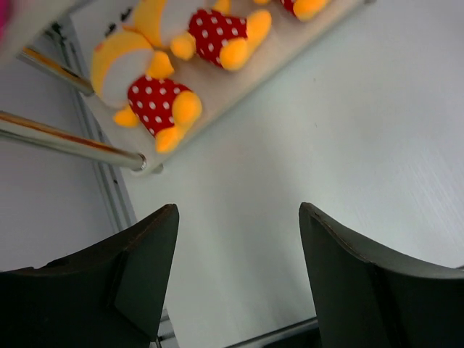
How far must the end effector move forward until its tips are level with the silver shelf leg at (15, 127) in inches?
3.9 in

My fingers vs the shelf board at (221, 88): how far apart, left to right in inches?
Left by 1.0 in

To get my fingers lined up with the silver shelf leg at (15, 127), which way and how far do I move sideways in inches?
Left by 7.4 in

What forward distance along the gripper's pointing direction separates the fingertips from the shelf board at (221, 88) in inches?
11.6 in

